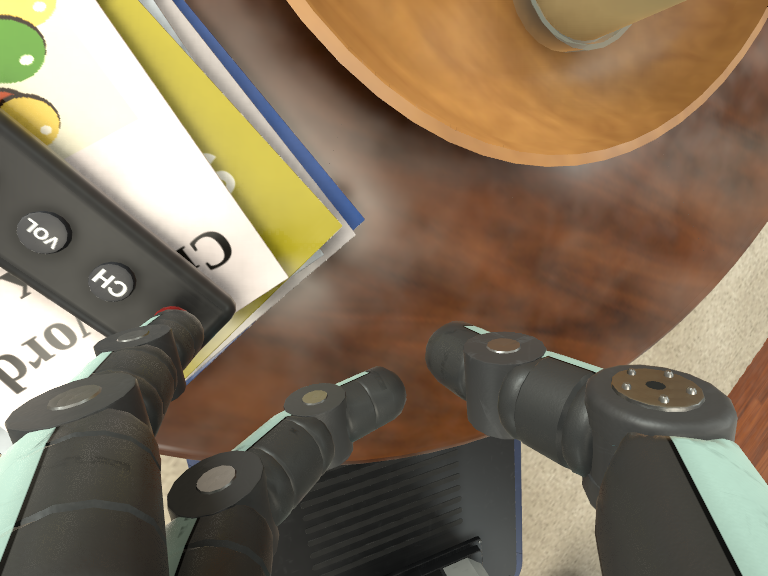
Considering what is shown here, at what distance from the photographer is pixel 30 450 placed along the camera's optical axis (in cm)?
6.8

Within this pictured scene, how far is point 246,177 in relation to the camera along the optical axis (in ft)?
0.64

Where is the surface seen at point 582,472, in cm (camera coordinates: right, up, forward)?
(4.7, -4.3, 9.4)

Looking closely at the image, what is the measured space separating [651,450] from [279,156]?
7.37 inches

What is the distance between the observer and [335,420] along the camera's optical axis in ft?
0.43

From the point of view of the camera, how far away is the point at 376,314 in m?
0.26

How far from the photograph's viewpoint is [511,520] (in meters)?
0.70

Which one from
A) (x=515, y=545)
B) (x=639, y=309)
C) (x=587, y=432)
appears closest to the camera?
(x=587, y=432)

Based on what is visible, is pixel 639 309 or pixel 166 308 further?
pixel 639 309

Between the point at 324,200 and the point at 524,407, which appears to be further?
the point at 324,200

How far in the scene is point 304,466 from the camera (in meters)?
0.12

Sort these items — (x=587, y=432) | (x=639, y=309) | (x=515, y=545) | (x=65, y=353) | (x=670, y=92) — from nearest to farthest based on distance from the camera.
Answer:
(x=587, y=432), (x=65, y=353), (x=670, y=92), (x=639, y=309), (x=515, y=545)

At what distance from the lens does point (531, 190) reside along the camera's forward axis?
28.0 cm

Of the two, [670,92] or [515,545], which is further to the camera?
[515,545]

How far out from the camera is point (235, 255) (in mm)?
194

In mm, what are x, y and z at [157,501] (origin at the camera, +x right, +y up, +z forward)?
(-38, -35, 67)

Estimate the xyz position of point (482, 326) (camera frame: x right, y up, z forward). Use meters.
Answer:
(0.071, -0.028, 0.291)

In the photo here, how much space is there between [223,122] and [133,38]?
0.04 m

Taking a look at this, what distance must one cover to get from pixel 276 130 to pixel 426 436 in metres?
0.23

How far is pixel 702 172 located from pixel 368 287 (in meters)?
0.30

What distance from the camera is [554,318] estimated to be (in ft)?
1.03

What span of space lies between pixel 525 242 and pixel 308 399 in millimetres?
210

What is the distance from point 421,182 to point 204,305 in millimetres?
146
